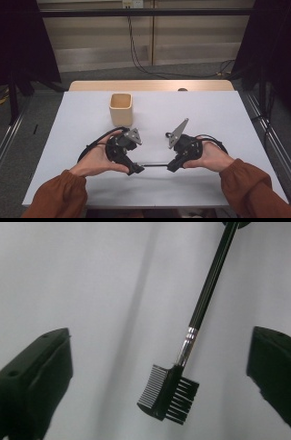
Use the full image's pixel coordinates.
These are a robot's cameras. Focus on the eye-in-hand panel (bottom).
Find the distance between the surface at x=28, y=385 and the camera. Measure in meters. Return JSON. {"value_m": 0.063}
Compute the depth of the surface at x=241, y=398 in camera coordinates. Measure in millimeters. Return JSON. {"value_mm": 170}
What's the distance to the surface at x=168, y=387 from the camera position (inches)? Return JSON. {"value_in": 4.6}
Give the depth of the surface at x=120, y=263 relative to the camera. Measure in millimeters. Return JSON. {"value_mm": 187}
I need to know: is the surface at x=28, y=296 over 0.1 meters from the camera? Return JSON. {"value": true}
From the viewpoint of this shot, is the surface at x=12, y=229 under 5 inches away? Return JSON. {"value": false}
